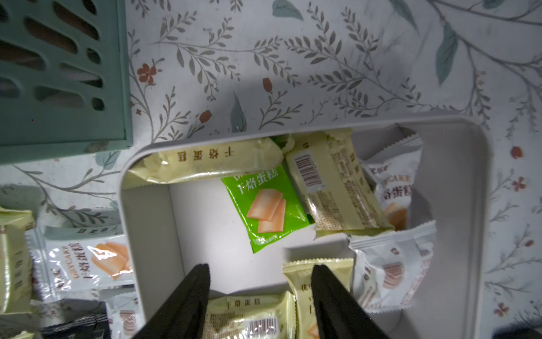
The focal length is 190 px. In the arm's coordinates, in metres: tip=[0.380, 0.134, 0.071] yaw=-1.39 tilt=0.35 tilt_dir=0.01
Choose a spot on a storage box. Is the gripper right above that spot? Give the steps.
Storage box: at (458, 205)
Spot straight below the gripper: (260, 233)
Gap right in the image ≈ 0.116 m
Gap up in the image ≈ 0.028 m
Image right, in the arm's axes = (cos(yaw), sin(yaw)) = (cos(-1.39), sin(-1.39)) = (0.180, -0.984)
Image up, in the arm's axes = (-sin(yaw), cos(yaw)) = (0.984, 0.180)
Move = gap right · image right + gap up · image up = 0.116 · (0.180, -0.984) + 0.028 · (0.984, 0.180) = (0.048, -0.109) m
Goal = tip + move = (0.380, 0.134) + (0.048, -0.109) = (0.428, 0.025) m
Distance to move = √(0.048² + (-0.109)²) = 0.119 m
Lined up (within 0.02 m)? 0.119 ≥ 0.02, so no
